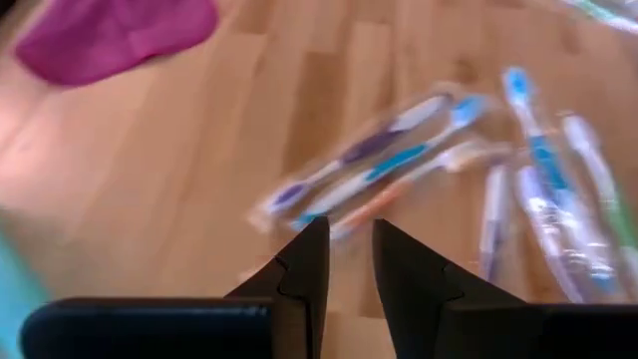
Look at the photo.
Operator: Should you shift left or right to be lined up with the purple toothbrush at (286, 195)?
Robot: left
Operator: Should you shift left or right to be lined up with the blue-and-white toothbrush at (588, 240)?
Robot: right
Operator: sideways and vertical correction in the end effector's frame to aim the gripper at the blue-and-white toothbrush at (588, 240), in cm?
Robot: 16.9 centimeters to the right, 5.5 centimeters down
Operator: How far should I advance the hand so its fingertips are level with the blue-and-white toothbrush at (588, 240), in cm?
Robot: 9.2 centimeters
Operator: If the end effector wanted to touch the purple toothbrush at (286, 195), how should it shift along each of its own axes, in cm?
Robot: 3.6 centimeters to the left, 3.5 centimeters down, 12.4 centimeters forward
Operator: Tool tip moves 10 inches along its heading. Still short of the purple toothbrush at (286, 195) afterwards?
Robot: no
